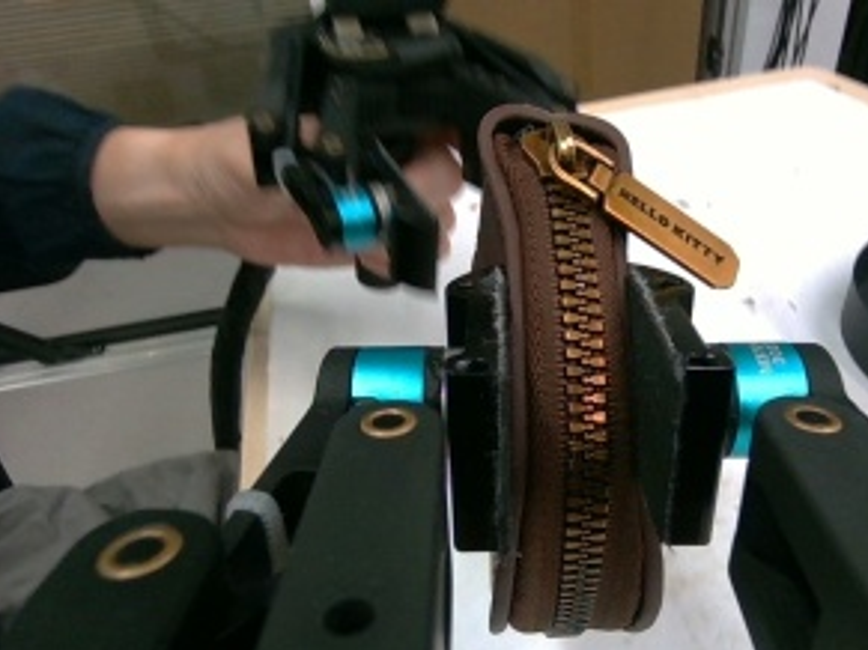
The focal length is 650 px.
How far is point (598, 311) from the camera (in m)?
0.104
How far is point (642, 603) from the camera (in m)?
0.121
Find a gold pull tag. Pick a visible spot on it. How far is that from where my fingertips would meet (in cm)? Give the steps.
Where the fingertips would meet: pixel (564, 394), depth ≈ 11.2 cm
Gold pull tag: pixel (568, 159), depth ≈ 11.1 cm
Ahead = object depth - fingertip depth = 11.1 - 11.2 = -0.1 cm
Right of the fingertips ≈ 0.1 cm
Down from the fingertips ≈ -4.0 cm
Total distance = sqrt(ahead^2 + right^2 + down^2) = sqrt((-0.1)^2 + 0.1^2 + (-4.0)^2) = 4.0 cm
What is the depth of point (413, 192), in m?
0.163
